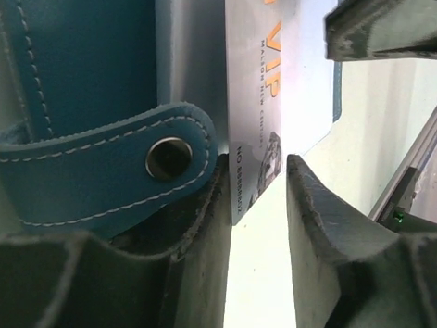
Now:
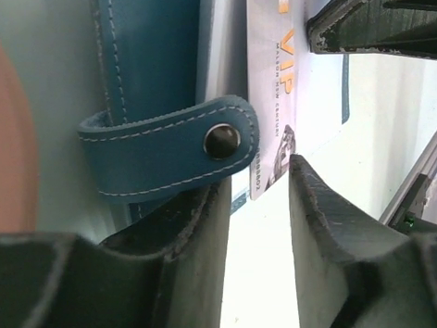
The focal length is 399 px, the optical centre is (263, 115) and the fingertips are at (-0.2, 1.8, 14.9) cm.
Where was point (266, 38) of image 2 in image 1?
[248, 34]
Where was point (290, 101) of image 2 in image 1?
[276, 105]
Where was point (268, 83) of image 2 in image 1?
[251, 88]
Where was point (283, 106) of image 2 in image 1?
[268, 112]
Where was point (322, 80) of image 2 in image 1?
[312, 76]
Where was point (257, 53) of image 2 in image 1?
[238, 52]
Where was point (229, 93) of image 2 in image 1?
[182, 99]
